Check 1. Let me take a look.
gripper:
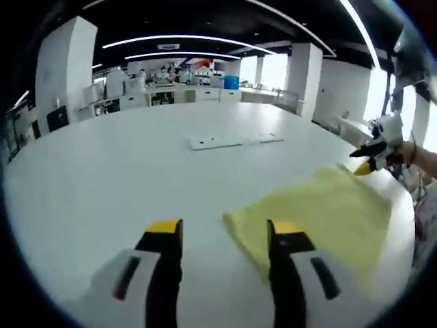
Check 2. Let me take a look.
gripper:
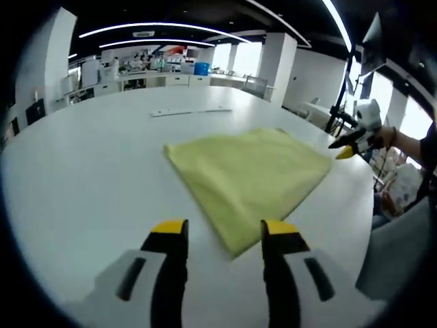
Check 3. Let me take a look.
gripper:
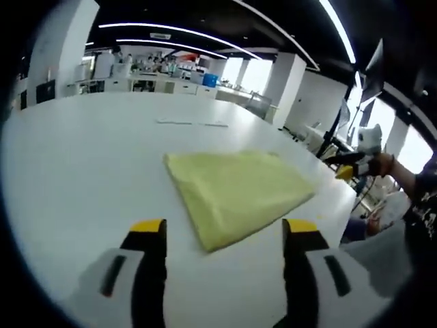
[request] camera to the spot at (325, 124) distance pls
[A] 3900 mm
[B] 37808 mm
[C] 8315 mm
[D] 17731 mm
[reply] A
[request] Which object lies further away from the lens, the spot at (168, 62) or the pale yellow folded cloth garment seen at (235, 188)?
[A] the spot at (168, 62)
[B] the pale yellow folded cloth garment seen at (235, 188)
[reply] A
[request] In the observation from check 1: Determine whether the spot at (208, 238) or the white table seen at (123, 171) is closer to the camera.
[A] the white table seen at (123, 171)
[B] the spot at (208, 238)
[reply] B
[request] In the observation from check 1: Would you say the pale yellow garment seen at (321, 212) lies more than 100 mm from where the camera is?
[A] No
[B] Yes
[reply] B
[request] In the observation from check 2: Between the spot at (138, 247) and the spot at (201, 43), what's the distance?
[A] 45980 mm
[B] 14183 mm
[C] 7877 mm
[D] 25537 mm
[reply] C
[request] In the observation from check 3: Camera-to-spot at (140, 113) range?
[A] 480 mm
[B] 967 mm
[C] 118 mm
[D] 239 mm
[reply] A
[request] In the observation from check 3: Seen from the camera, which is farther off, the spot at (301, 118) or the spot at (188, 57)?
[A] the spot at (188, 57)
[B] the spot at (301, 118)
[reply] A
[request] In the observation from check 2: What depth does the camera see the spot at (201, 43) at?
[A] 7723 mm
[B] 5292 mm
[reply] B
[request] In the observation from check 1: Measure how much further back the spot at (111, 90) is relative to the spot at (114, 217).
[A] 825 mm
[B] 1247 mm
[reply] B
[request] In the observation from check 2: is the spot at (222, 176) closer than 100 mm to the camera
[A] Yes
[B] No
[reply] B
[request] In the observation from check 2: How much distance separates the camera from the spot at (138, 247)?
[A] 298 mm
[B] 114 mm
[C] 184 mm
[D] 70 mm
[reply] B
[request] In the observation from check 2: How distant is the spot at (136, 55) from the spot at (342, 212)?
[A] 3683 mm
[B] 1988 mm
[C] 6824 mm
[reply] C
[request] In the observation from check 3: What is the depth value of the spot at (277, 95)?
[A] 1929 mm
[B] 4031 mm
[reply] B
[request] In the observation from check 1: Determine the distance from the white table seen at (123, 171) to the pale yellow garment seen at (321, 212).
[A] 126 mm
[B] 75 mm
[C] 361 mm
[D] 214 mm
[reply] C
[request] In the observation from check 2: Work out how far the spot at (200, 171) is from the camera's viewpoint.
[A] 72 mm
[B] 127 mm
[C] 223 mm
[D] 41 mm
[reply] C
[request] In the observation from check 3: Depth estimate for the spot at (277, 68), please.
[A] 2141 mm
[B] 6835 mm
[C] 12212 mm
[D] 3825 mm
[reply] D
